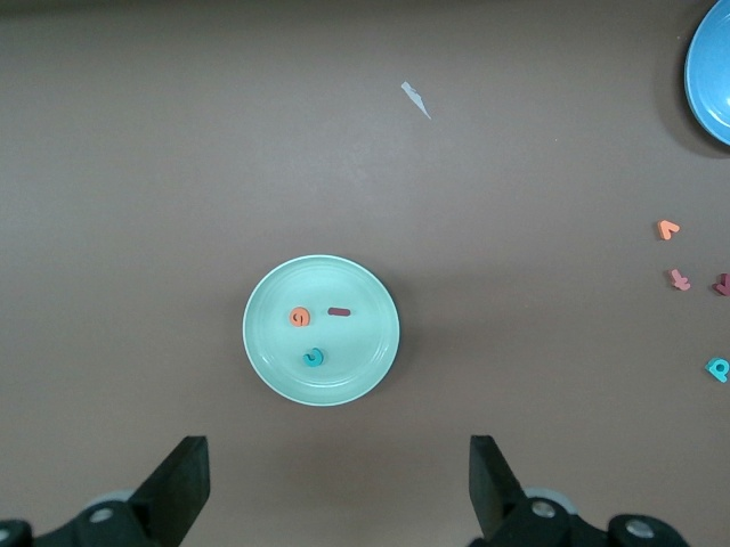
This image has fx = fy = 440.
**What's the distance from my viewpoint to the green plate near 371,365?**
Around 57.9 centimeters.

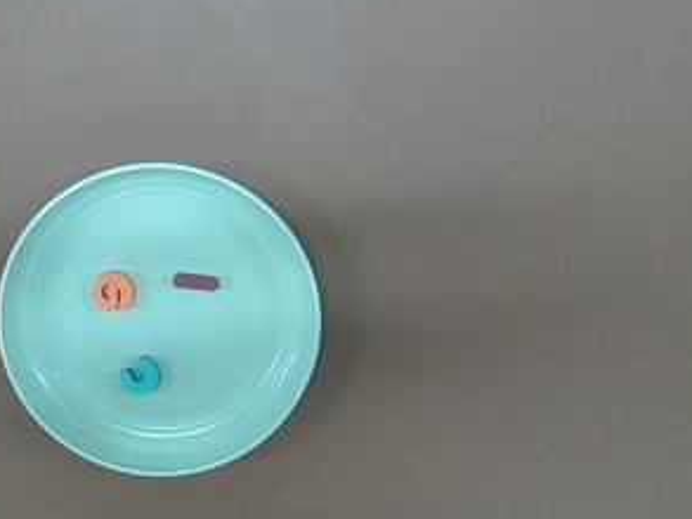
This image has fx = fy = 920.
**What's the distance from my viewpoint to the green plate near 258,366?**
Around 58.3 centimeters.

